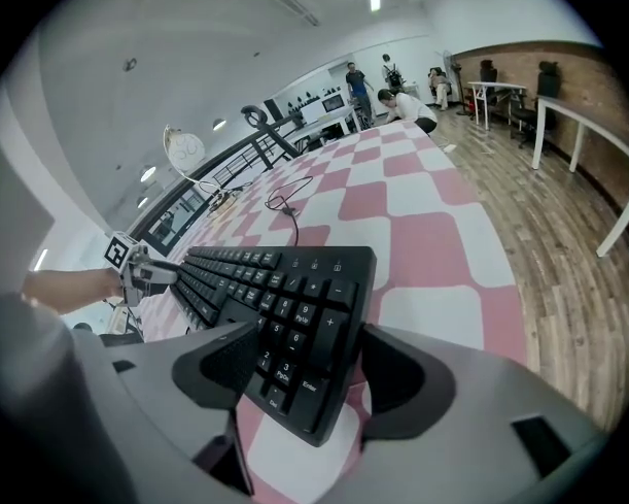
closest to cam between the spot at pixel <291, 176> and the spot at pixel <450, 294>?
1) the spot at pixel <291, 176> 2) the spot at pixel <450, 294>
2) the spot at pixel <450, 294>

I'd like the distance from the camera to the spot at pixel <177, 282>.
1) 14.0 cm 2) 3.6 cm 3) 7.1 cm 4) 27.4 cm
4) 27.4 cm

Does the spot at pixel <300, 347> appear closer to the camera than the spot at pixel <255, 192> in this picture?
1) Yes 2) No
1) Yes

